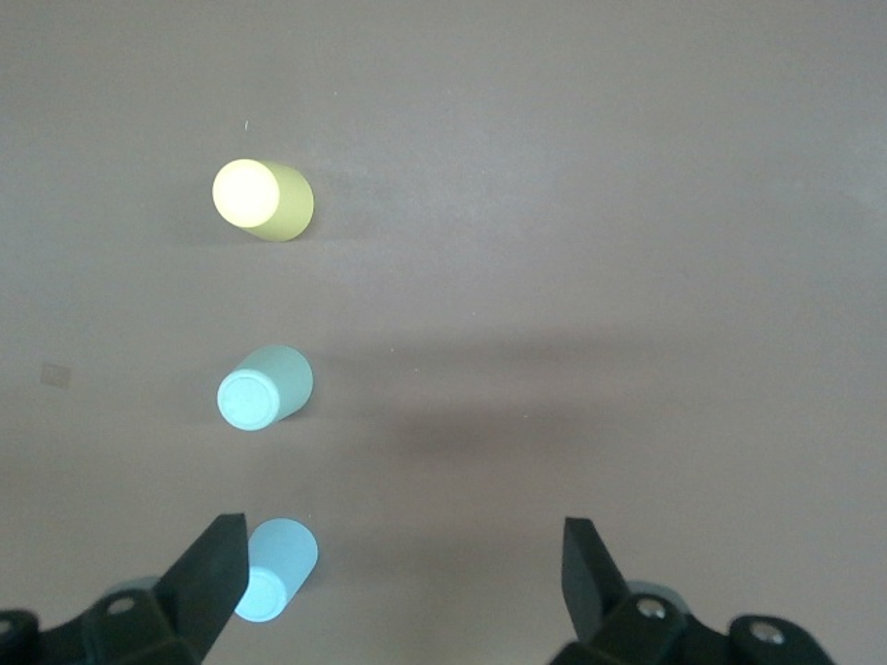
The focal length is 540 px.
Would the yellow cup @ column 264, row 197 require a move to the left to line up with the stationary gripper? Reply YES or NO.
Answer: NO
Would the light blue cup @ column 269, row 387 be to the left of the fingers in this picture? Reply YES or NO.
Answer: YES
